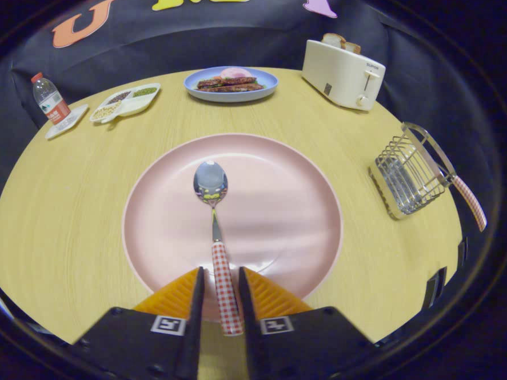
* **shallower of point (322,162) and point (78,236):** point (78,236)
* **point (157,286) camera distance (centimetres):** 11.1
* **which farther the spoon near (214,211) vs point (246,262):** spoon near (214,211)
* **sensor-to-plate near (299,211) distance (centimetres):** 18.1
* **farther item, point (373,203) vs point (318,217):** point (373,203)
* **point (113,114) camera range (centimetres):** 24.5
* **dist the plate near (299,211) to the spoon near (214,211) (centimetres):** 8.4
